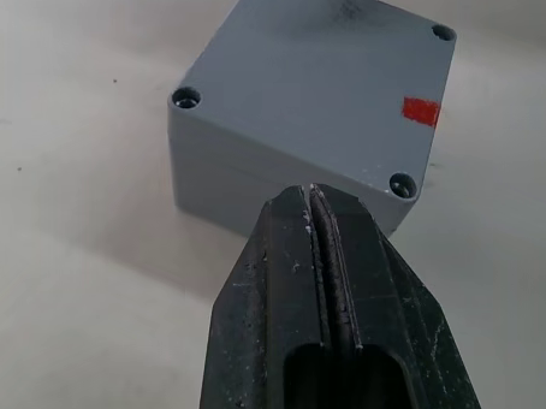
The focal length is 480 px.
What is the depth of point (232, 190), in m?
0.147
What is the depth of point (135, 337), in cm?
14.8
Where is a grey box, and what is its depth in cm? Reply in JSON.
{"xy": [316, 84], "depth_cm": 13.4}
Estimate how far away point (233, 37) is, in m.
0.138
